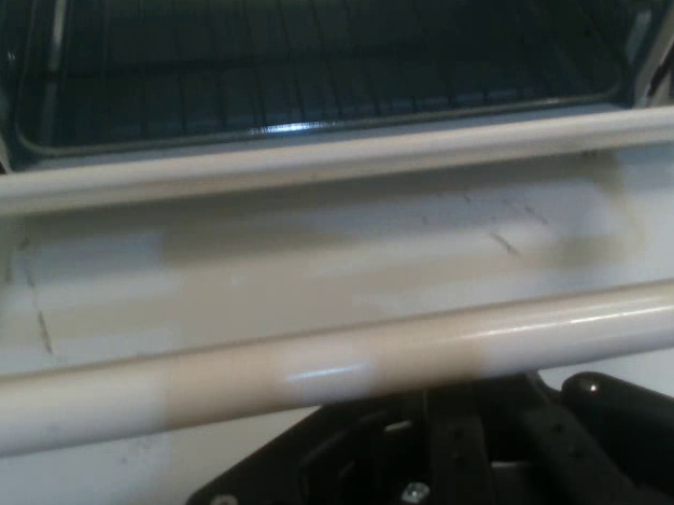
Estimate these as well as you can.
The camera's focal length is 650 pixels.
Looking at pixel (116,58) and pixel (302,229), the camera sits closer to pixel (302,229).
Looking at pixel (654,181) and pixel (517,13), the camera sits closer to pixel (654,181).
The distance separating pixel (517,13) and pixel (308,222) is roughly 27 centimeters.
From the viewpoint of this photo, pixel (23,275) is 38 centimeters away.
